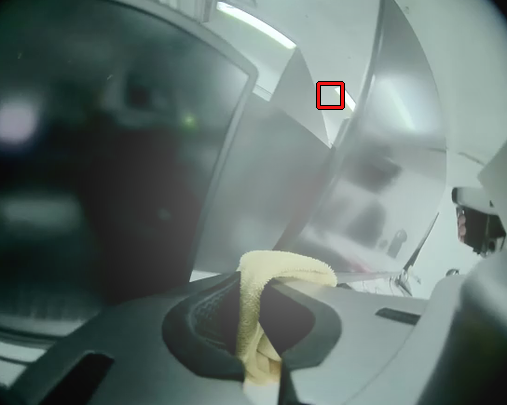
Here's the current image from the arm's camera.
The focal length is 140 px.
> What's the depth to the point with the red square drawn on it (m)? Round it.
2.6 m
